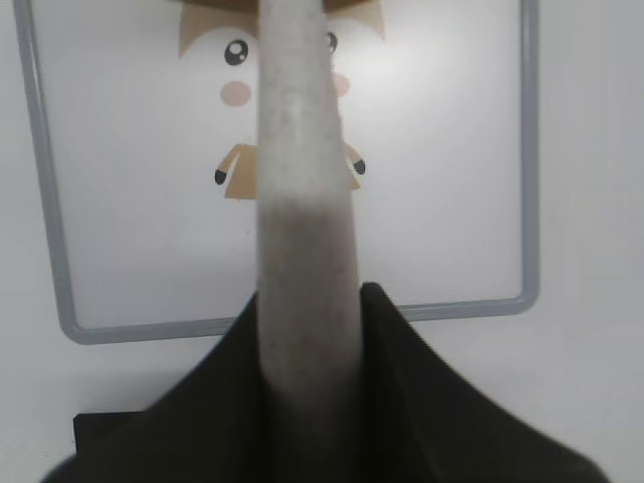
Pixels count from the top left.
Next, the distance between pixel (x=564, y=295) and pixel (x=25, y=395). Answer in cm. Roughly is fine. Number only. 27
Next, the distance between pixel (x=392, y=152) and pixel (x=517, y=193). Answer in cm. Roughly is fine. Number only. 6
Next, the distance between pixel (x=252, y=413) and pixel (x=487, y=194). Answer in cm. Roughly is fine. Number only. 17
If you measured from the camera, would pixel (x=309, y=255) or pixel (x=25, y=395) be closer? pixel (x=309, y=255)
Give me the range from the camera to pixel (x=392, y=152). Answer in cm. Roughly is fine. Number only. 22
